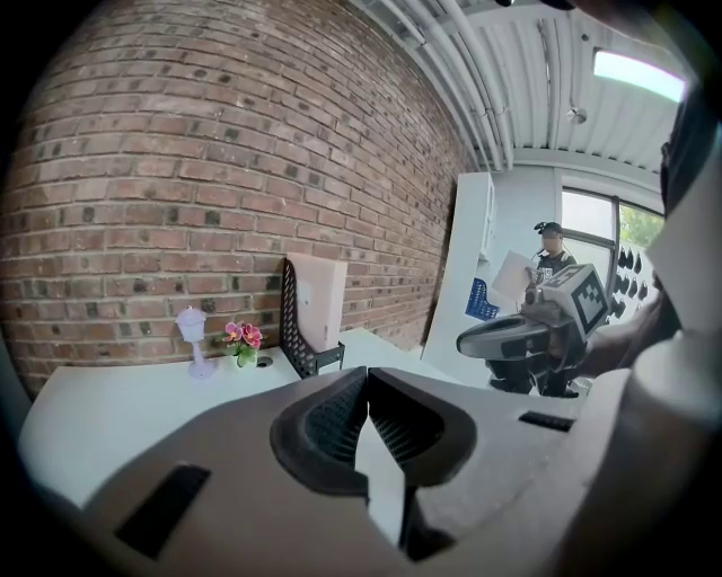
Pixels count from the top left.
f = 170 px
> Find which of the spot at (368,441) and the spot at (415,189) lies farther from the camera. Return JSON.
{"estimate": "spot at (415,189)"}
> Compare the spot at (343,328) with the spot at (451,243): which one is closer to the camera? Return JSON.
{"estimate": "spot at (343,328)"}
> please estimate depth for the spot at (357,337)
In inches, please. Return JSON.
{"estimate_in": 28.3}
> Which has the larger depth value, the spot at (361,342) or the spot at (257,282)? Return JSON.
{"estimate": "spot at (361,342)"}
